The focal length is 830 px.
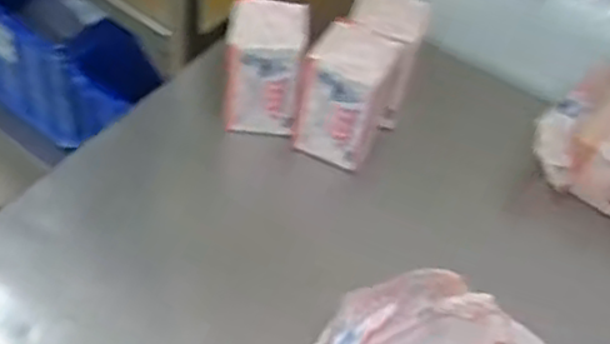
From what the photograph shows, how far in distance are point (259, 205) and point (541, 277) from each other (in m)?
0.283

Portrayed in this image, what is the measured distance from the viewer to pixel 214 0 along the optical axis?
1135mm

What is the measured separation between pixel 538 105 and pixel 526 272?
17.3 centimetres

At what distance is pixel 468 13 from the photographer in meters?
1.005

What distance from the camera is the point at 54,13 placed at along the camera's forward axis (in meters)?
1.618

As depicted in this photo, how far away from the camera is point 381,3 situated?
0.795 meters

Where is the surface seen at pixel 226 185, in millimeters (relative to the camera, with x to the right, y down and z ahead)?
(-81, 14, 848)

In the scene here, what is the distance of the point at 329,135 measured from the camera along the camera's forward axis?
804 millimetres

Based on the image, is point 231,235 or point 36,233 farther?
point 231,235

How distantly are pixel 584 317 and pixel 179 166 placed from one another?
1.345 ft

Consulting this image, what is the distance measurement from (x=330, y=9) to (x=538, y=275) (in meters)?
0.459

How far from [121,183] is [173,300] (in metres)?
0.129

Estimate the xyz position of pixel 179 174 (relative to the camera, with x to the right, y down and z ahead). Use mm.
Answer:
(-128, 2, 835)

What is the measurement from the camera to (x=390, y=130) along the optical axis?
2.812ft

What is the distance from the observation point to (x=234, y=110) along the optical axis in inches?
32.08

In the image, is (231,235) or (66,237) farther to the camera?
(231,235)

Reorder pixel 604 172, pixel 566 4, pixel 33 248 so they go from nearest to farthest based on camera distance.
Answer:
pixel 33 248 < pixel 604 172 < pixel 566 4

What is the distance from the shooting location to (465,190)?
2.819 ft

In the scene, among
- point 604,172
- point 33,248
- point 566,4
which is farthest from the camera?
point 566,4

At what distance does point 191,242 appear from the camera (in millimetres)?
833

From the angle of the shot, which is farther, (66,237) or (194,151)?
(194,151)

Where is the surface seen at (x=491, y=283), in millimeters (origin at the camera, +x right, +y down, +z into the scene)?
(178, 107, 824)

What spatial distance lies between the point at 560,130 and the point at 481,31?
0.751 feet
